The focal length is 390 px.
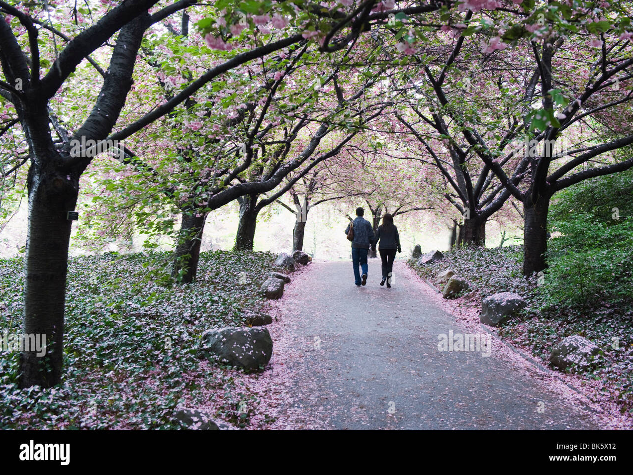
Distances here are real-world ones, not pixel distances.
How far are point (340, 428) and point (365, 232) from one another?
776cm

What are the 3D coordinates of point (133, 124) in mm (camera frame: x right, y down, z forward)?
(-2057, -1275, 4370)

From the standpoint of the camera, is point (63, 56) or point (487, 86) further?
point (487, 86)

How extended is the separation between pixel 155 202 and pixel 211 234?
147 feet

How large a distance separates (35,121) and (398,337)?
21.6 feet

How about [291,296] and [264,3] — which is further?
[291,296]

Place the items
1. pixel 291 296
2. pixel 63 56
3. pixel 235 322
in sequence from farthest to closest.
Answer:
pixel 291 296 > pixel 235 322 > pixel 63 56

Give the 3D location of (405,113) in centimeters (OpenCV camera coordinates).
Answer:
(316, -440, 1376)

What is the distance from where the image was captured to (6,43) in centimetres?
407

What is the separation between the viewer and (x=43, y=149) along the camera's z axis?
4276 millimetres

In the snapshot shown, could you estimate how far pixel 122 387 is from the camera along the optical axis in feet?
15.7

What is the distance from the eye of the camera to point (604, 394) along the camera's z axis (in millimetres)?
4999

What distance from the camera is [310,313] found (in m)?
9.65

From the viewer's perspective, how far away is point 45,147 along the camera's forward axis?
169 inches

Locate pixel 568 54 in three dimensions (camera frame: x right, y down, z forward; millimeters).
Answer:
(6675, -4840, 10267)

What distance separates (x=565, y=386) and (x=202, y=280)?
8.81 metres

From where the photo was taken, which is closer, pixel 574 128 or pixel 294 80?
pixel 294 80

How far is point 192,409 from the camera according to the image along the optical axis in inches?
166

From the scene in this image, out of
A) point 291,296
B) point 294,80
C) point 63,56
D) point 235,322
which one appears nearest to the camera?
point 63,56

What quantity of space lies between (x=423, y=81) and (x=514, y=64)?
124 inches

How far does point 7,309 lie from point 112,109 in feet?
19.4

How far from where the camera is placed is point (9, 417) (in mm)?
3915

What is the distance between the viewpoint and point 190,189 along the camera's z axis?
5709 mm
